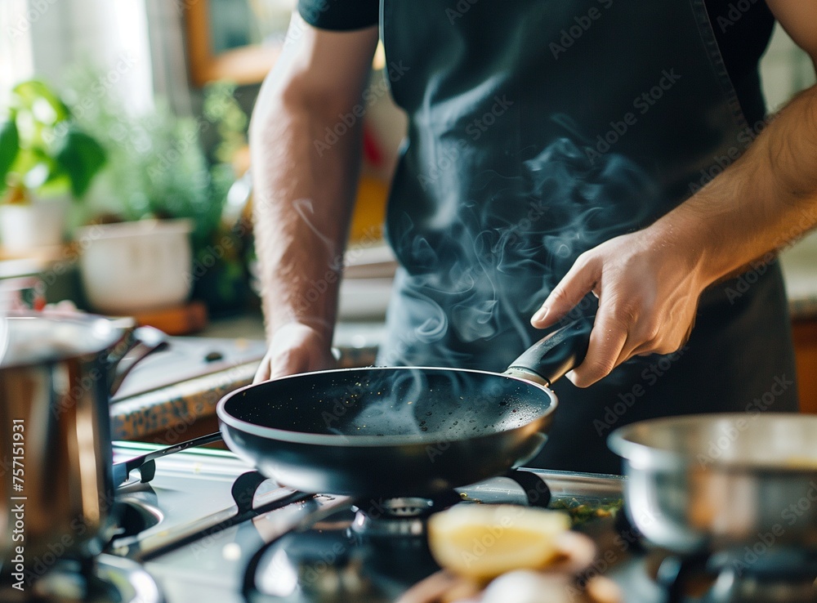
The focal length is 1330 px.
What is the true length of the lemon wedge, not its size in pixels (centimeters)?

8.6

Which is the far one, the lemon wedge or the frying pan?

frying pan

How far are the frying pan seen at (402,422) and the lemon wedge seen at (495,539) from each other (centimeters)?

27.0

